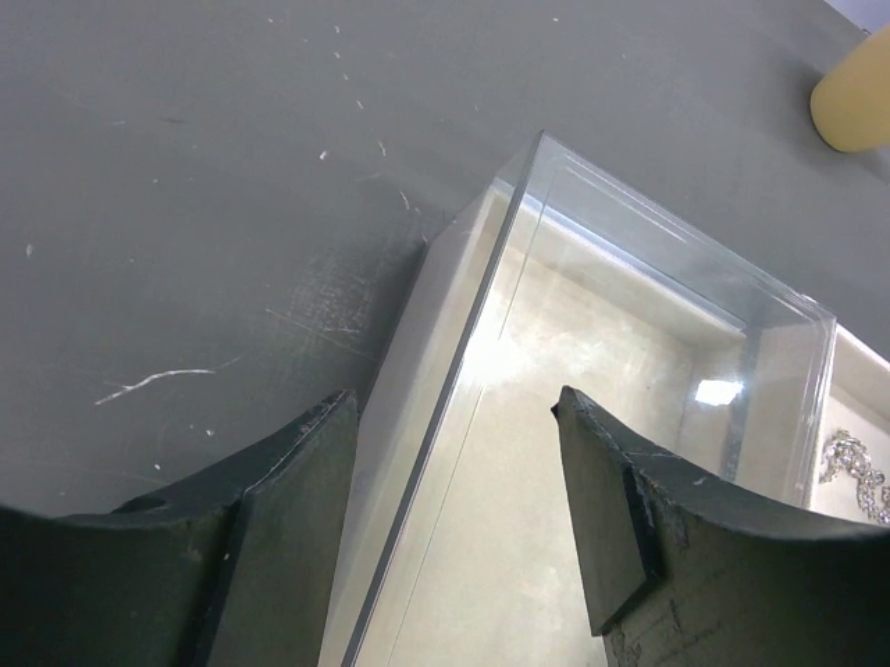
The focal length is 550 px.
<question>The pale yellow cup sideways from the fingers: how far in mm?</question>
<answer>273 mm to the right.</answer>
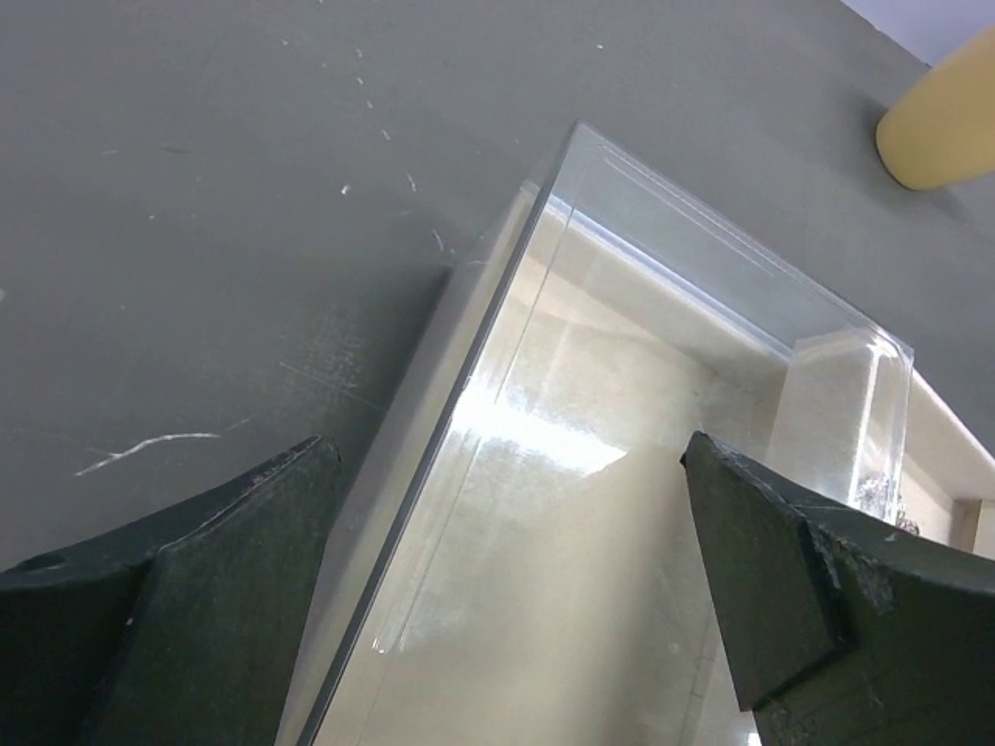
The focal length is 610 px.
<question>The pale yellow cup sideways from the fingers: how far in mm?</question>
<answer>266 mm to the right.</answer>
